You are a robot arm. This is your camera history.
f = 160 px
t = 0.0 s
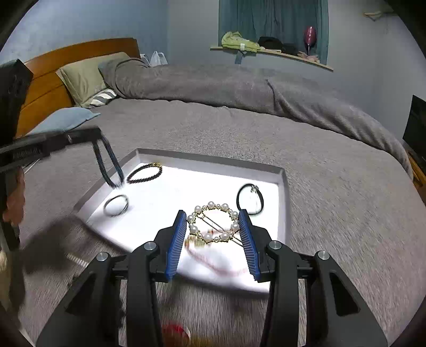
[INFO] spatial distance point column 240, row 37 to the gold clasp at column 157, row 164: 2461 mm
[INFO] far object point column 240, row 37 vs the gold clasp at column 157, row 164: point column 240, row 37
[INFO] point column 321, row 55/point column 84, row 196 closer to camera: point column 84, row 196
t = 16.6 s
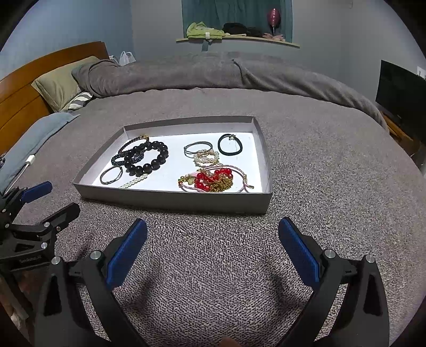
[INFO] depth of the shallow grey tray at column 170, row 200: 177 mm
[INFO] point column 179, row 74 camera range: 634 mm
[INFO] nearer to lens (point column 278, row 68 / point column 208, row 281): point column 208, row 281
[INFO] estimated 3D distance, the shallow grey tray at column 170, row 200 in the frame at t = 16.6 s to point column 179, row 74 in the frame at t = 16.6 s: 673 mm
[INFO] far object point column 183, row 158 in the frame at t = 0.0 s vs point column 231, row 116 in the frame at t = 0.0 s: point column 231, row 116 in the frame at t = 0.0 s
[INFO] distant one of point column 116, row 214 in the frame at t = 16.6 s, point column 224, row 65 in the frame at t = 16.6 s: point column 224, row 65 in the frame at t = 16.6 s
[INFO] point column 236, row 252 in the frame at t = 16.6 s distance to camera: 145 mm
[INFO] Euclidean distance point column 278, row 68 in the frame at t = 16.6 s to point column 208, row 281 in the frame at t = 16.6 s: 765 mm
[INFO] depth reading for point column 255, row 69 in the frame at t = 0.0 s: 940 mm
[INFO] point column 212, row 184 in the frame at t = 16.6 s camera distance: 210 mm
